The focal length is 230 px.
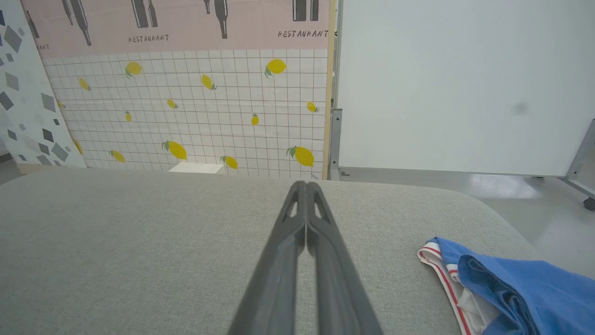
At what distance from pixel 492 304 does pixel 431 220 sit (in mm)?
175

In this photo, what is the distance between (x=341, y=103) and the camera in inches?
41.69

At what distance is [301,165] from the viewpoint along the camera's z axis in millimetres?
1018

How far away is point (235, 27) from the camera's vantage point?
81.3 centimetres

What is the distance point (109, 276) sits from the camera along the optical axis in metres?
0.261

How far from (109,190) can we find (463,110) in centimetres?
126.7

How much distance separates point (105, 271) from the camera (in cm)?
26.8

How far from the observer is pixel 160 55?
2.912ft

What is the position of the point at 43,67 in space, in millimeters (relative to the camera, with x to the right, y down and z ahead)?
(-1152, -449, 967)

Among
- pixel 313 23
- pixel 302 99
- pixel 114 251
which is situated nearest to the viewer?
pixel 114 251

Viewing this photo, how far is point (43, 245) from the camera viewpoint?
303 millimetres

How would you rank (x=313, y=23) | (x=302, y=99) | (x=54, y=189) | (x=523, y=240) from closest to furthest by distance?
1. (x=523, y=240)
2. (x=54, y=189)
3. (x=313, y=23)
4. (x=302, y=99)

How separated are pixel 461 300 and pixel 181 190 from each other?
0.446 meters

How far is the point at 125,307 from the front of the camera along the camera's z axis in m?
0.230

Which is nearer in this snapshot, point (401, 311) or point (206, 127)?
point (401, 311)

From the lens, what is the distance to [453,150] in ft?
3.557

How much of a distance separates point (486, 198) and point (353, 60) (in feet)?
2.980

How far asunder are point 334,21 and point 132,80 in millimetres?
848

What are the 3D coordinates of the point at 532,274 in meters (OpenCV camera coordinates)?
(0.248, 0.114, 0.231)

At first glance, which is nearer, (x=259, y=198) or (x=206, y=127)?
(x=259, y=198)

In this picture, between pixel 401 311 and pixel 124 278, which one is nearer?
pixel 401 311

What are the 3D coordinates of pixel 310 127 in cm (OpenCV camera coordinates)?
(5.0, -15.8, 93.9)

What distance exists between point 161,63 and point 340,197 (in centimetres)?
91.6
